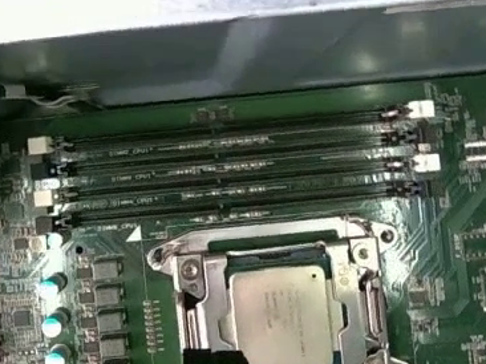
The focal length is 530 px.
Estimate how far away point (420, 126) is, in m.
0.200
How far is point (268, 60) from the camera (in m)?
0.157
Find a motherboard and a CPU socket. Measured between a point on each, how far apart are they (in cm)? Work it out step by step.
Motherboard: at (388, 242), depth ≈ 21.6 cm
CPU socket: at (287, 292), depth ≈ 20.7 cm
Offset in the image plane ≈ 4.7 cm
Depth offset = 21.6 − 20.7 = 0.9 cm
Straight-line distance = √(offset in the image plane² + depth offset²) = √(4.7² + 0.9²) = 4.8 cm
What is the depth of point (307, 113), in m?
0.216
